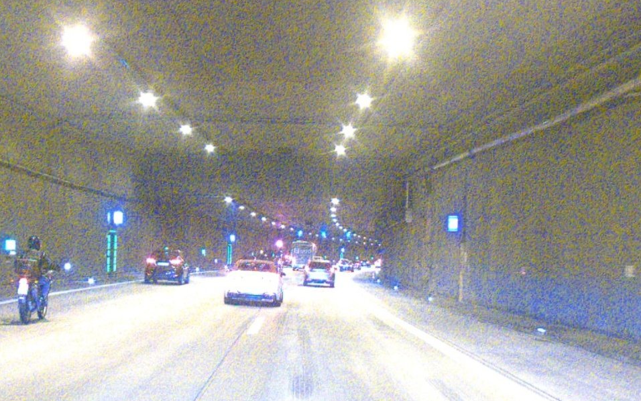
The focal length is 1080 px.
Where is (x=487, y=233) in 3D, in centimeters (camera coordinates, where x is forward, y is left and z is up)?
(3721, -574, -108)

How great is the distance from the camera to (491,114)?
107 feet

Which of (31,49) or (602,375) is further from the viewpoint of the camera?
(31,49)

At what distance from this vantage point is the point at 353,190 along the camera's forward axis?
65.6m

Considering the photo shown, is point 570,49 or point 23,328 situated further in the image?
point 570,49

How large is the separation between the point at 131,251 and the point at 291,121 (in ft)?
71.0

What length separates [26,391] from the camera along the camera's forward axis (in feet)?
38.9

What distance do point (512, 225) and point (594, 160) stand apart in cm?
907

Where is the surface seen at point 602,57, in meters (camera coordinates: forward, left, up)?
(21.38, -5.55, 2.67)

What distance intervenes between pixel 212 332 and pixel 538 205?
11581 mm

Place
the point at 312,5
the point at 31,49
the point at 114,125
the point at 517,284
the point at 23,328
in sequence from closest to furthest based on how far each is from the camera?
the point at 312,5 < the point at 23,328 < the point at 31,49 < the point at 517,284 < the point at 114,125

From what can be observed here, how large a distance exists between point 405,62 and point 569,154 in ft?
14.8

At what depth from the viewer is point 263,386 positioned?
12.7 meters

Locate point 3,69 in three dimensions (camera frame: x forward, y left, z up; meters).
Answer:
(29.07, 8.45, 3.31)

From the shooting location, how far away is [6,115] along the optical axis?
35714mm

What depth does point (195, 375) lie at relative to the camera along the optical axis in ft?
45.5

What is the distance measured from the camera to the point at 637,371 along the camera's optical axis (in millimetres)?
15817

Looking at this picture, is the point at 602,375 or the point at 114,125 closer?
the point at 602,375

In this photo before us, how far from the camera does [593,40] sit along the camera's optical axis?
75.0 feet

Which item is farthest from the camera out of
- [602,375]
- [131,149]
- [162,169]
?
[162,169]

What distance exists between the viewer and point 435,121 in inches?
1632

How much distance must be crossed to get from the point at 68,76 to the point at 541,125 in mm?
13041

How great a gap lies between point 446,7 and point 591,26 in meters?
3.35
